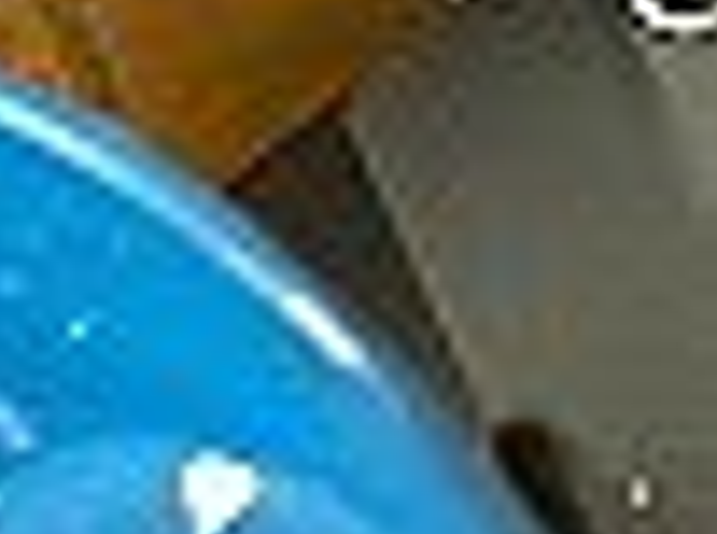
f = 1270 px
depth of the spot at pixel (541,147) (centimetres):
55
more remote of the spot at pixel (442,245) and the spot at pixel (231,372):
spot at pixel (442,245)
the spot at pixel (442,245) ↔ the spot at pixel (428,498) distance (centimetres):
46
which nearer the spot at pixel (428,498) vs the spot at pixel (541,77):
spot at pixel (428,498)
